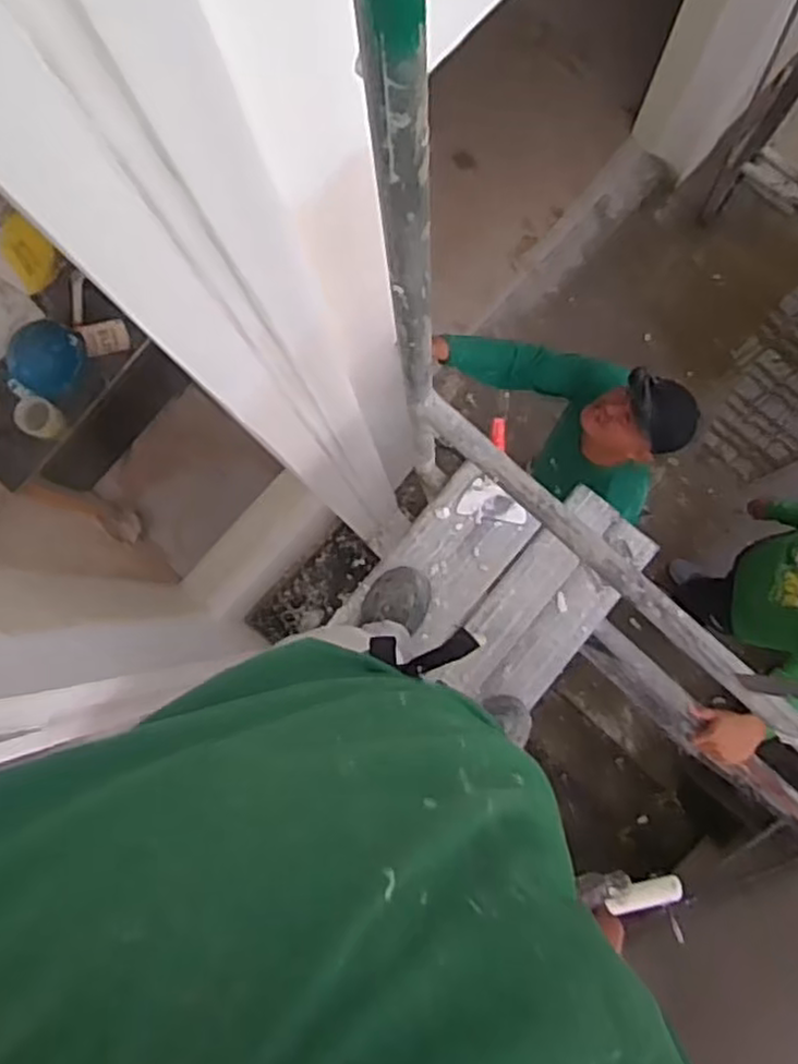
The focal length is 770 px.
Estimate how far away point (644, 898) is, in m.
0.862
